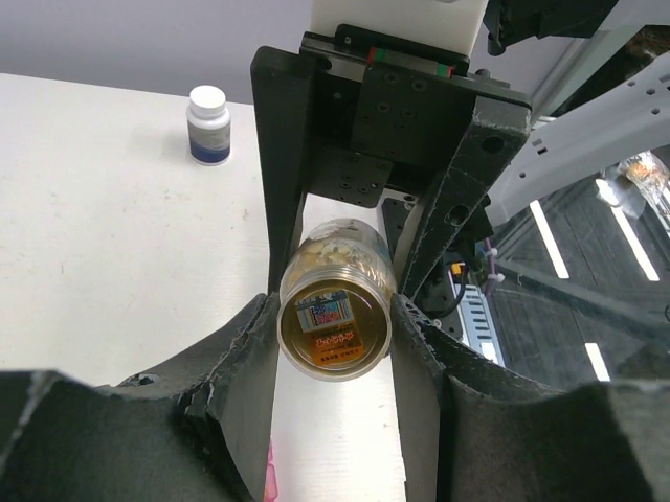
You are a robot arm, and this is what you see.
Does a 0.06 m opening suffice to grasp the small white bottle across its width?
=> yes
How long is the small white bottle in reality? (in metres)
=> 0.093 m
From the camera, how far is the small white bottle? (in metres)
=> 0.468 m
